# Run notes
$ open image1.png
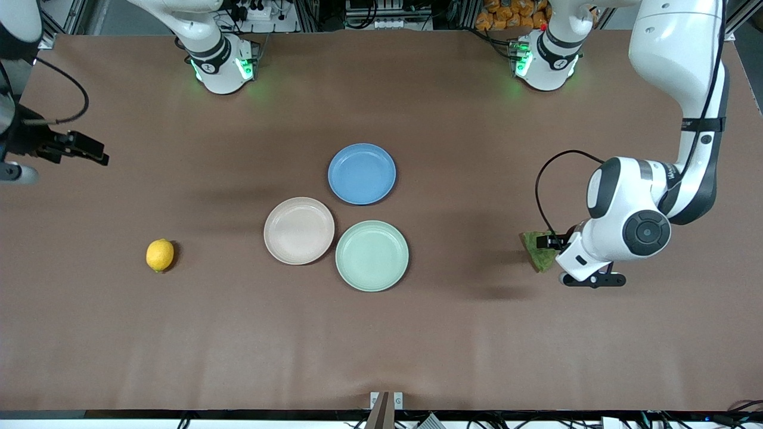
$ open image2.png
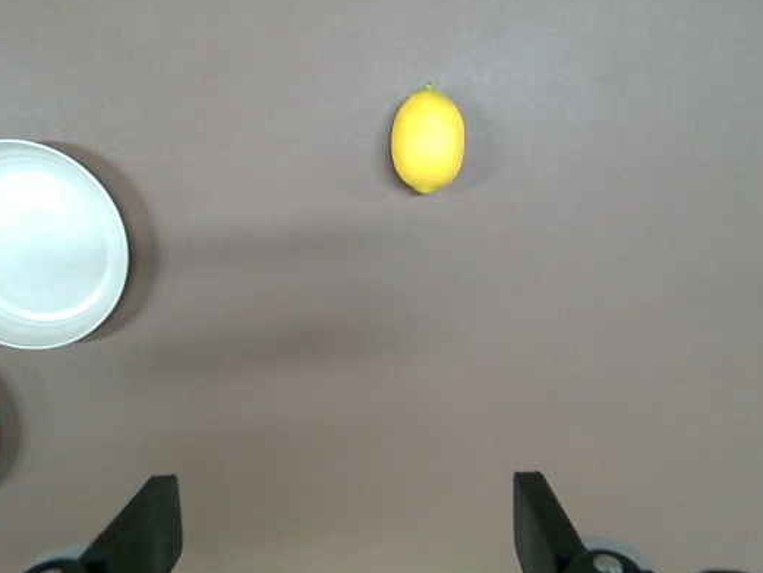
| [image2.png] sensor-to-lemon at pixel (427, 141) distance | 0.471 metres |
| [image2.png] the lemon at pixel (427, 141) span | 0.092 metres |
